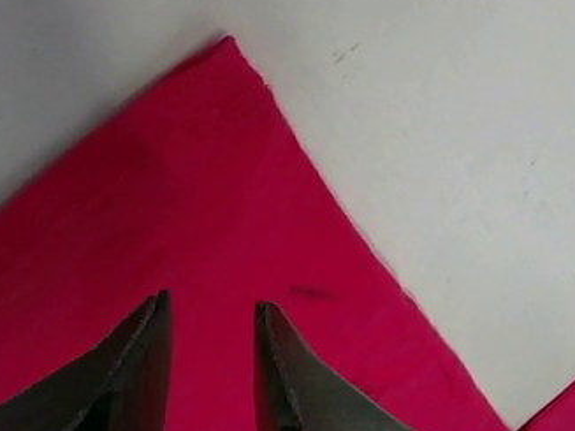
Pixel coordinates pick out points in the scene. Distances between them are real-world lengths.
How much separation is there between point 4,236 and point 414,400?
0.247m

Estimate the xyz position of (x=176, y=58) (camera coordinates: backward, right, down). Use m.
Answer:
(-0.174, -0.028, -0.040)

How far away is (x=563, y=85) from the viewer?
27.1cm

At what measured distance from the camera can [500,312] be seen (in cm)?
35.8

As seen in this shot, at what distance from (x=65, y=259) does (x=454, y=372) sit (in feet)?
0.788

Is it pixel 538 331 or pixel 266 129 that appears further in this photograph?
pixel 538 331

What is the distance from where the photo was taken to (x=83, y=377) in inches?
3.72

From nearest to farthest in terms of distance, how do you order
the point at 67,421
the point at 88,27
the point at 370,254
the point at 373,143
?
the point at 67,421 → the point at 88,27 → the point at 373,143 → the point at 370,254

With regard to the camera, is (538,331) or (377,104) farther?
(538,331)

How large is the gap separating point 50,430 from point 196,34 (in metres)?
0.121

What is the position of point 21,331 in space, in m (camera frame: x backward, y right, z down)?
(-0.194, -0.077, 0.034)

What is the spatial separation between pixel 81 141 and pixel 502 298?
0.806 ft

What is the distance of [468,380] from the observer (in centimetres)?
38.0

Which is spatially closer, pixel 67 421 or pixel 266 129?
pixel 67 421

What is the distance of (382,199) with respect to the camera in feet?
0.831

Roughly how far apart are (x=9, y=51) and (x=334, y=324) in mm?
171

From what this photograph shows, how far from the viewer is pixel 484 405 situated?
1.355 ft

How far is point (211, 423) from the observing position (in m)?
0.274

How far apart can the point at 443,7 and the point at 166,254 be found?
113mm

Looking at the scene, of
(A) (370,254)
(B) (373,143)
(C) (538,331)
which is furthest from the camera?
(C) (538,331)

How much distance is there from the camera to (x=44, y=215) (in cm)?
17.8

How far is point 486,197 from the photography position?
28.9cm

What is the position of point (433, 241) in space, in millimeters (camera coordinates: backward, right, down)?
(-288, 60, 11)
